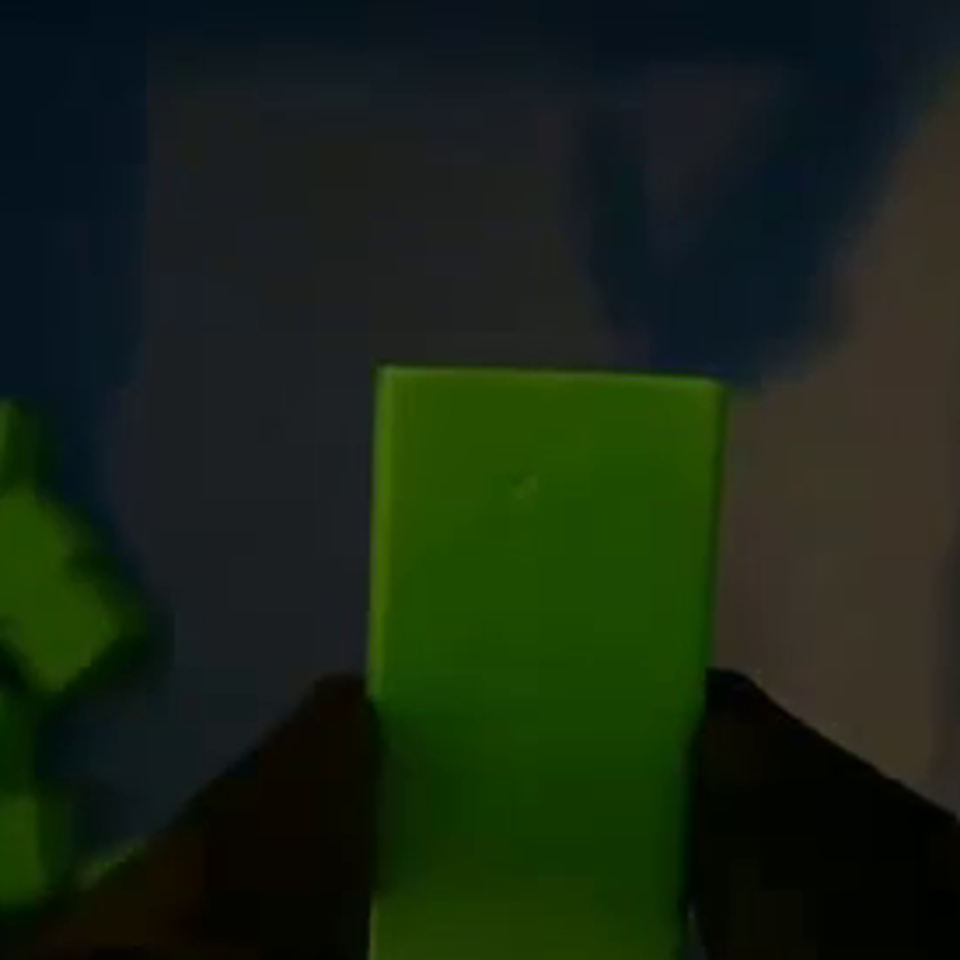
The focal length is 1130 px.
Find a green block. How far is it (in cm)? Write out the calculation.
Location: (12, 843)
Opposite edges: (8, 794), (8, 909)
Size in the image = 909 - 794 = 115 px
Physical size ≈ 3.2 cm
Distance from the camera = focal length · physical size / size in the image = 1130 · 3.2 / 115 = 31.4 cm
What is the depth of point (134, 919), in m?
0.060
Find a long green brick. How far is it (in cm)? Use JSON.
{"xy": [546, 483], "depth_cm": 9.4}
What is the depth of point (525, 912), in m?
0.096
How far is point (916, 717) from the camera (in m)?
0.317
